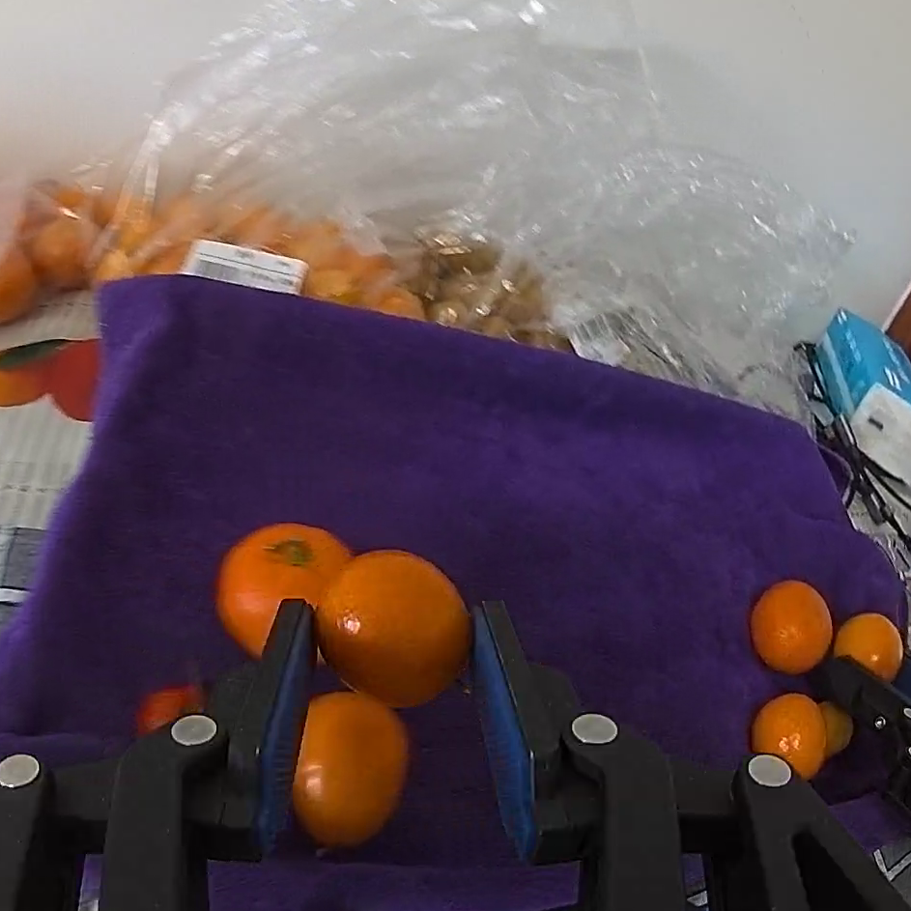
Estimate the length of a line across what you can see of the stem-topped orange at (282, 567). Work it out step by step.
Real size ~ 3.9 cm
Opposite edges: (220, 621), (326, 531)
Size in the image = sqrt((326 - 220)**2 + (621 - 531)**2) = 139 px
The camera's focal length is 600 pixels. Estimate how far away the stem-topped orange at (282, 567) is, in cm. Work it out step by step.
Depth = focal length * real size / size in the image = 600 * 3.9 / 139 = 16.8 cm
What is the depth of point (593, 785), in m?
0.07
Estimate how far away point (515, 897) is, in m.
0.11
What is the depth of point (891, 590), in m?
0.20
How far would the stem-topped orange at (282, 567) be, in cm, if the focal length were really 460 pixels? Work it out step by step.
Depth = focal length * real size / size in the image = 460 * 3.9 / 139 = 12.9 cm
